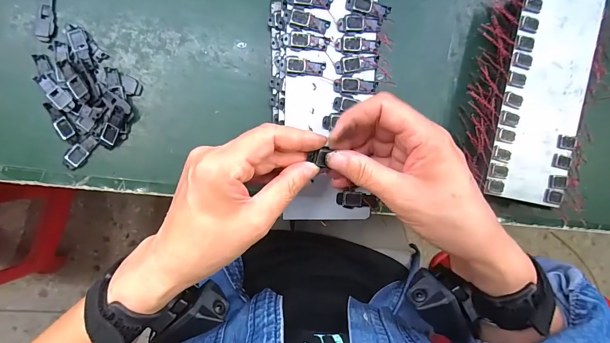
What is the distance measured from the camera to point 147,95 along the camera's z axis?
29.2cm

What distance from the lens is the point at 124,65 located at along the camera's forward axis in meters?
0.287

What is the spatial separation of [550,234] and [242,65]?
4.198 feet

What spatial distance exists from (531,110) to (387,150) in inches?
6.08

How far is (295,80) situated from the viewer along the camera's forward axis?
28.2 centimetres

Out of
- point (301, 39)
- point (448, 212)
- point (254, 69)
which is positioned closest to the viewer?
point (448, 212)

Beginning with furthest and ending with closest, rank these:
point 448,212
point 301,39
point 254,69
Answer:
point 254,69
point 301,39
point 448,212

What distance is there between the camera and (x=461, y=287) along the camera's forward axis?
0.781 feet

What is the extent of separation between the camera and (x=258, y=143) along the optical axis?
19.7 cm

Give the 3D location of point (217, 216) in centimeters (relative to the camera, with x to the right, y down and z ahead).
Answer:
(-5.3, 2.7, 19.3)

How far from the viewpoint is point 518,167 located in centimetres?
29.5

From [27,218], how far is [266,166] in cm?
108.8

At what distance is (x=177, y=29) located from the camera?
0.292 m

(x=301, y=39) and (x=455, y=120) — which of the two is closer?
(x=301, y=39)

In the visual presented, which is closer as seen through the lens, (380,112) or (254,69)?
(380,112)

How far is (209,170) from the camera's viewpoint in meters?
0.186

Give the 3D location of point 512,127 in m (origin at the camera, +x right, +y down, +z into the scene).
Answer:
(0.192, -0.041, 0.293)

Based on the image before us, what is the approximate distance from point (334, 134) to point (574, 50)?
255mm

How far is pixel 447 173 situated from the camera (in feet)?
0.655

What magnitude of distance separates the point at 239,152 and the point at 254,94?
0.422ft

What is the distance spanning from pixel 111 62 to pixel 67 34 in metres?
0.041

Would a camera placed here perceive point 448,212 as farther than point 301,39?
No

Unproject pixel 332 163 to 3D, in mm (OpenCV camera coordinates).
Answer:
(20, -6, 231)
